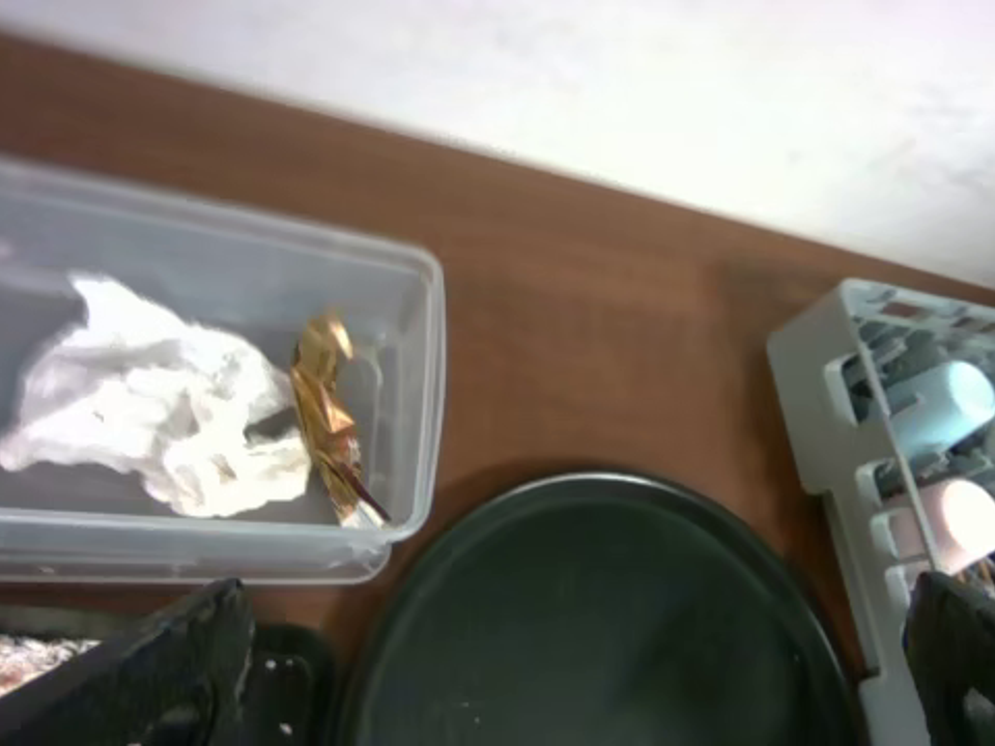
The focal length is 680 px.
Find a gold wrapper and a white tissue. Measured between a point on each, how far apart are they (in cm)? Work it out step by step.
Gold wrapper: at (324, 349), depth ~ 43.4 cm
White tissue: at (150, 386), depth ~ 38.0 cm
Gap across the image ~ 8.2 cm
Depth gap = 43.4 - 38.0 = 5.4 cm
Total distance = sqrt(gap across the image**2 + depth gap**2) = sqrt(8.2**2 + 5.4**2) = 9.8 cm
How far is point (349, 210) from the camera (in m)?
0.550
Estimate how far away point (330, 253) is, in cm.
41.8
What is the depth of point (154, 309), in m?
0.425
